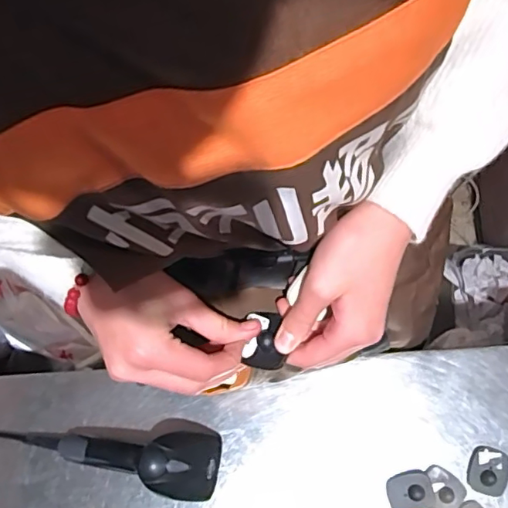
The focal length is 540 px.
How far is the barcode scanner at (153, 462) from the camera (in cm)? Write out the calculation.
Opposite edges: (57, 452), (220, 460)
Physical span ≈ 15.9 cm
Span in the image = √((220 − 57)² + (460 − 452)²) = 163 px
Depth = focal length × physical span / span in the image = 540 × 15.9 / 163 = 52.7 cm
